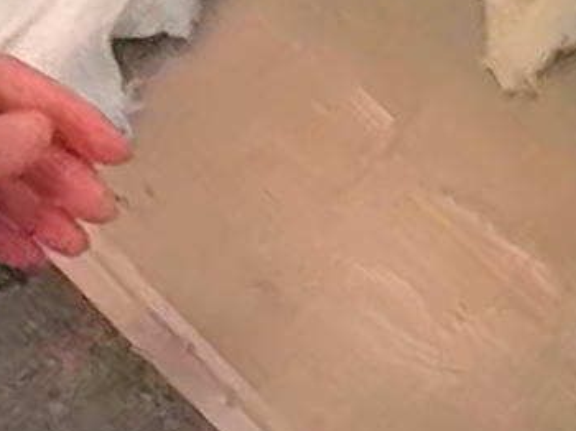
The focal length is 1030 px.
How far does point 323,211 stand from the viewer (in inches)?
20.83

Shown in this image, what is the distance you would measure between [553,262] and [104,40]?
0.822 ft

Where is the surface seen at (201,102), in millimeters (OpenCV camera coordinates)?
(-44, -58, 557)

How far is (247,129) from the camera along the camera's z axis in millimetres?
550

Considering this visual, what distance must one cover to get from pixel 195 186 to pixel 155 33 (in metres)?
0.083

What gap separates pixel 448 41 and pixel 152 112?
162 mm

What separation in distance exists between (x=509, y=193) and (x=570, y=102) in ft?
0.198

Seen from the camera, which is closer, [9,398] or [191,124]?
[191,124]

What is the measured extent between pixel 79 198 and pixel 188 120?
0.216 meters

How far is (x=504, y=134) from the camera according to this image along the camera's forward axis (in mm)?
537

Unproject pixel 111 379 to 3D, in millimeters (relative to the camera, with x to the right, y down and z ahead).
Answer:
(-216, 203, 1290)

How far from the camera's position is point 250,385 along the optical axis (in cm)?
50.7

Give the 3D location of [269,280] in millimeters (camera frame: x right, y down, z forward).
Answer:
(-9, 33, 516)

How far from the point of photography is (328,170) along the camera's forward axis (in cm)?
53.8

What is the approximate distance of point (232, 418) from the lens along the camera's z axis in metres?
0.506

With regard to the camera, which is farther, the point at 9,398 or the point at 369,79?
the point at 9,398

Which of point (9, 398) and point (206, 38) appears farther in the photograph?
point (9, 398)

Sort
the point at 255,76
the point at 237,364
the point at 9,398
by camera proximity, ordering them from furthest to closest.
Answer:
the point at 9,398, the point at 255,76, the point at 237,364

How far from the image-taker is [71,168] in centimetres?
33.9

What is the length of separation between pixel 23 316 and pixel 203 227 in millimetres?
851

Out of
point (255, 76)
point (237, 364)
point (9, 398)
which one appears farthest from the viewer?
point (9, 398)

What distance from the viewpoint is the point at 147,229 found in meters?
0.515

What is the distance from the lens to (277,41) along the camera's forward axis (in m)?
0.567
